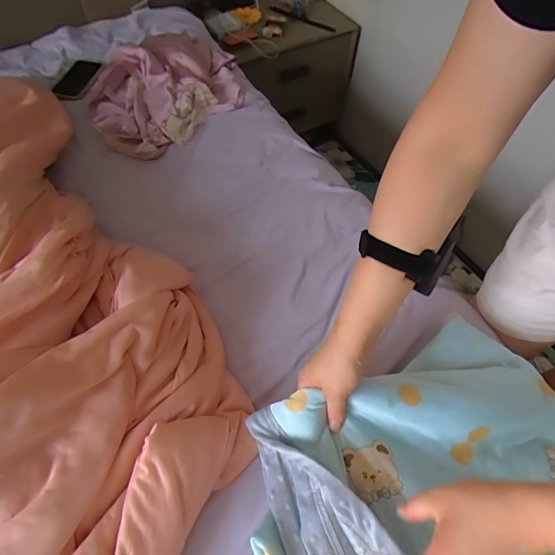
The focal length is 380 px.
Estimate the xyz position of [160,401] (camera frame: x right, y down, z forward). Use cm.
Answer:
(-14.3, 15.1, 46.5)

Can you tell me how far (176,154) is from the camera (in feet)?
2.631

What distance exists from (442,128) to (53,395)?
1.479 feet

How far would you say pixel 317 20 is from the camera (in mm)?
1361

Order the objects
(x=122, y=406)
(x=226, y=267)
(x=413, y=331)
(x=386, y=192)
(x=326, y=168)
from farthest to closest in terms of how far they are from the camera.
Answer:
(x=326, y=168) > (x=226, y=267) > (x=413, y=331) > (x=122, y=406) > (x=386, y=192)

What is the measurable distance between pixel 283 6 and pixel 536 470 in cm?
162.3

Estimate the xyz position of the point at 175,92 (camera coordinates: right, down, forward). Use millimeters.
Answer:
(-229, -416, 857)

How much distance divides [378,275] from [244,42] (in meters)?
1.135

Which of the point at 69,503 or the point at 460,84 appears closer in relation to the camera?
the point at 460,84

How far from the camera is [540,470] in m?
0.459

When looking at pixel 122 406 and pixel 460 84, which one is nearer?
pixel 460 84

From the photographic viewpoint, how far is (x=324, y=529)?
0.402 metres

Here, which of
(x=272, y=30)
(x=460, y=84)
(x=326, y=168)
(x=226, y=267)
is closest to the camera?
(x=460, y=84)

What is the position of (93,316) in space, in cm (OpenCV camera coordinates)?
(-25.1, 5.3, 52.0)

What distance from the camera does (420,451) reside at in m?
0.453

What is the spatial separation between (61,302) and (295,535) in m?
0.386

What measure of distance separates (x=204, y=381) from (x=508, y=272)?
46.5 centimetres

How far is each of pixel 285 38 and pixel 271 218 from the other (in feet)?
2.914

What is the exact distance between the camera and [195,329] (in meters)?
0.543

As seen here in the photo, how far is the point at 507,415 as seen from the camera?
0.460 metres

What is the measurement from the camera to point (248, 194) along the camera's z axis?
0.751 meters

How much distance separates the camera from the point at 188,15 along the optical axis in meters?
1.031

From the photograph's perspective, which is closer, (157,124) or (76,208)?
(76,208)
